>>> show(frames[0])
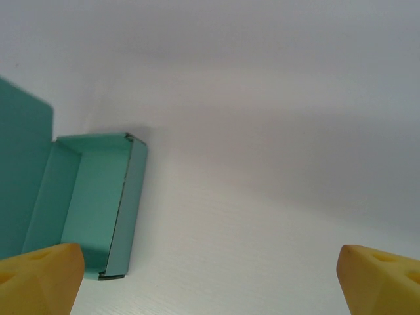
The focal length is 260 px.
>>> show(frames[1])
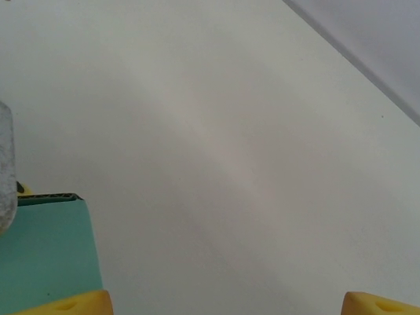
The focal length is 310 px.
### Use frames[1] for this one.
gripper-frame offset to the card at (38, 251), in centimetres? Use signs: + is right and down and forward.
(-6.3, -1.0, 1.2)

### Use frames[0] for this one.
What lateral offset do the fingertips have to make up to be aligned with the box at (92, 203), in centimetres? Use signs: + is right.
-14.3

